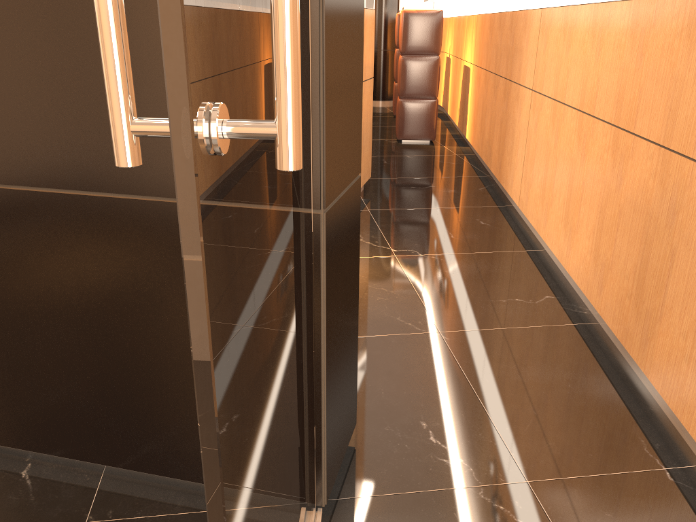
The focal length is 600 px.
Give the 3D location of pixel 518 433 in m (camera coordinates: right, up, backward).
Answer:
(0.60, -0.61, -2.13)

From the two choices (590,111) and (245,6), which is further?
(590,111)

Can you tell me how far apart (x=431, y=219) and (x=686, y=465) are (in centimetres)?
270

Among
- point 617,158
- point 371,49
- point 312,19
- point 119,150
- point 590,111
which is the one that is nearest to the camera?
point 119,150

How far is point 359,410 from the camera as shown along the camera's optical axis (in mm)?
2248

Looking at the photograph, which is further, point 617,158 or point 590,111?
point 590,111

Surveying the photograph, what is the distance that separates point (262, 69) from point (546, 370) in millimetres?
2115

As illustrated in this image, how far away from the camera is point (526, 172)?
4.21 meters

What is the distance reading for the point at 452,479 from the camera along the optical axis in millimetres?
1911

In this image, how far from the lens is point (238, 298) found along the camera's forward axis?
65 cm

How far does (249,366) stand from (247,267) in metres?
0.12

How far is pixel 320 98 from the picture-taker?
4.31ft

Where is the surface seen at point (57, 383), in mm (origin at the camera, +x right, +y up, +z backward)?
(-866, -366, -1796)

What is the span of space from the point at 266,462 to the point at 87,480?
1.30 meters

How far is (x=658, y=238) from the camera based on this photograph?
2.22 m

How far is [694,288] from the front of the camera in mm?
1967

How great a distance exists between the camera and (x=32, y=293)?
1695mm

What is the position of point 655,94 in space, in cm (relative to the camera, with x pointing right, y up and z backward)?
(116, 63, -228)

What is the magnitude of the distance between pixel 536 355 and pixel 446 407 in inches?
23.4

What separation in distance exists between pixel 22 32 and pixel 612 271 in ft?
7.72

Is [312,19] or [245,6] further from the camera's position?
[312,19]

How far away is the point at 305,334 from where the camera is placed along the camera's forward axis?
1329 mm

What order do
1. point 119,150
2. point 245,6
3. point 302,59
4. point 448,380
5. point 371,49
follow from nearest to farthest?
point 119,150
point 245,6
point 302,59
point 448,380
point 371,49
